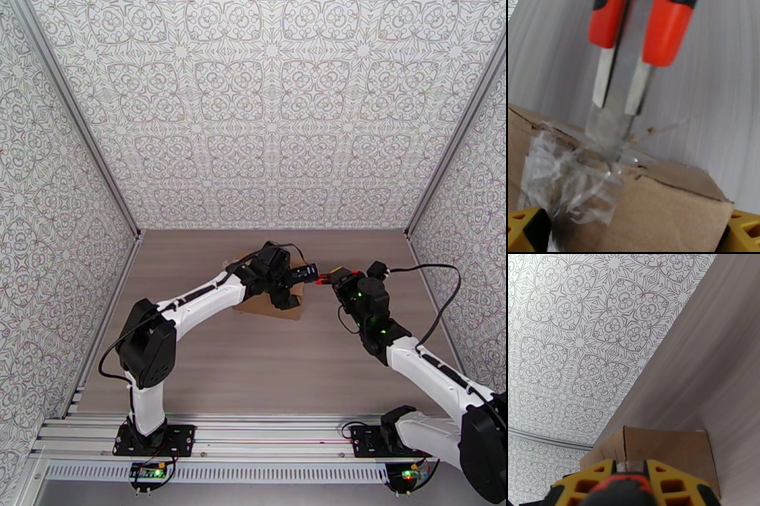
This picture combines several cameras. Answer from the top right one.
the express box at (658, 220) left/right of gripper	Right.
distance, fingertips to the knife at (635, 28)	0.08 m.
